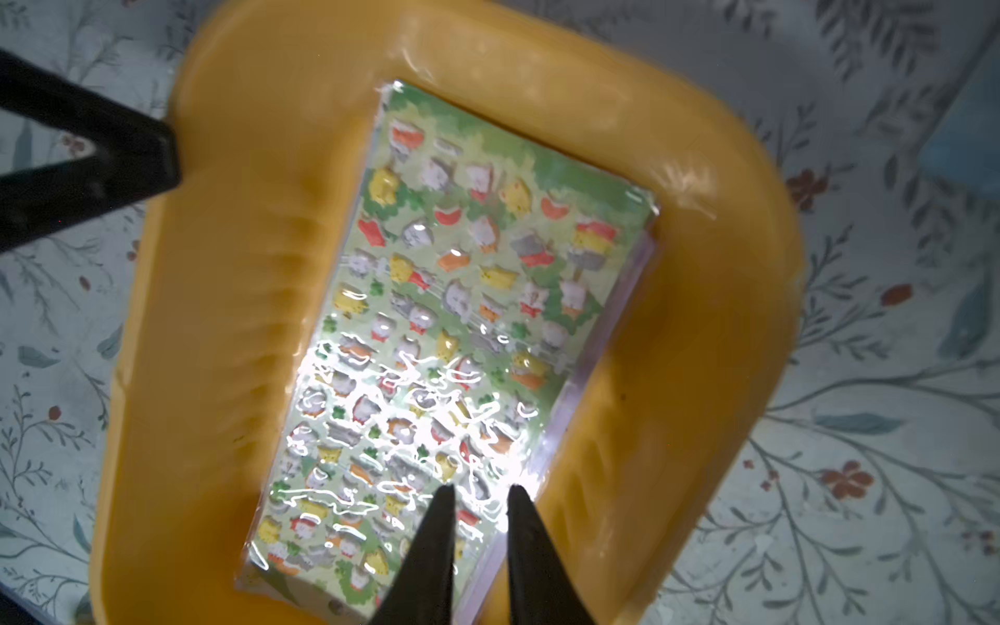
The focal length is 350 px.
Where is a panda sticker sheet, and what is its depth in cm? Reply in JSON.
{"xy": [498, 246], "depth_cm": 12.3}
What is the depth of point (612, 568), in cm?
10.3
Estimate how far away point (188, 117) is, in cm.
9.4
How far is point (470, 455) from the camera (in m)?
0.142
